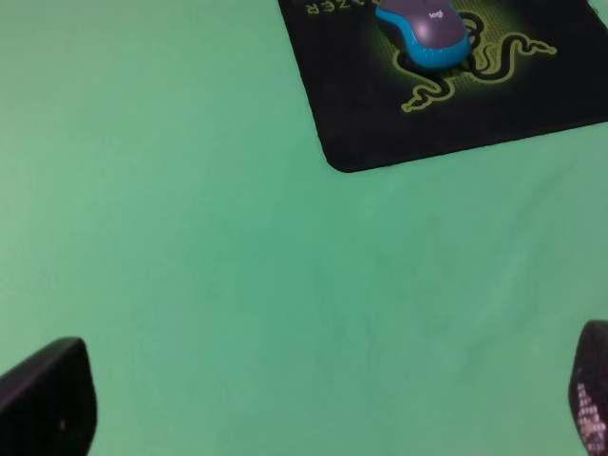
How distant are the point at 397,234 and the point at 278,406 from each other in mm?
149

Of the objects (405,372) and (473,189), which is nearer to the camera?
(405,372)

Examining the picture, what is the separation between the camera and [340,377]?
357 millimetres

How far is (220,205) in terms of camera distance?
430 millimetres

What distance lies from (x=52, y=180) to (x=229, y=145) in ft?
0.446

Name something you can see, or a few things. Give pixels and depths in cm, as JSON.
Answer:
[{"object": "mouse", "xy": [427, 32], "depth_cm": 47.8}]

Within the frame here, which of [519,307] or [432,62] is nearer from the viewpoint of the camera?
[519,307]

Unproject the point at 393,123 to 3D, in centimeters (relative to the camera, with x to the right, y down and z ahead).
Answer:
(7.0, -8.8, 47.3)

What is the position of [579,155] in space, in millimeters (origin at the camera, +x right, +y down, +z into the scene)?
(213, -60, 459)

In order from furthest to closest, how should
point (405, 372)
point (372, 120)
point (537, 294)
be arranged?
point (372, 120), point (537, 294), point (405, 372)

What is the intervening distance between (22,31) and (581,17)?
52.1cm

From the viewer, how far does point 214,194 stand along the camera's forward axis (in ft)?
1.429

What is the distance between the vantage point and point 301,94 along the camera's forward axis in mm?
496

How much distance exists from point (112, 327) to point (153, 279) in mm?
41

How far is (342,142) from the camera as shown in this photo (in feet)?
1.522

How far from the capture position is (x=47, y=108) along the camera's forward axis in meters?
0.483

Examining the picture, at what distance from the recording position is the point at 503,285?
394 millimetres

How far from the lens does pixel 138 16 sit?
552mm
